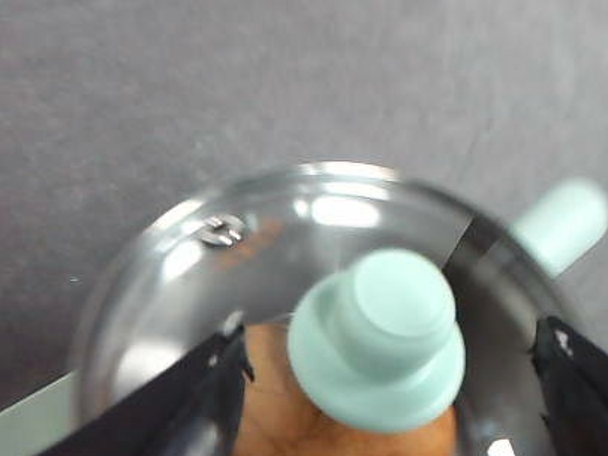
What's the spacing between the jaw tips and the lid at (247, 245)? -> 4.8 in
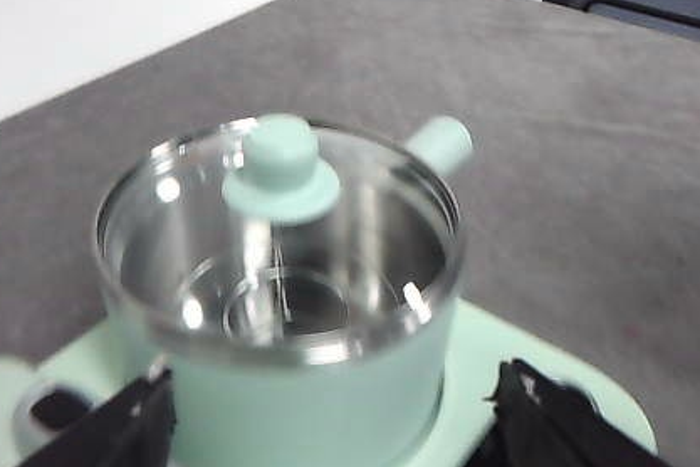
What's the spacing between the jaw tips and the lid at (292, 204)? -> 7.4 in
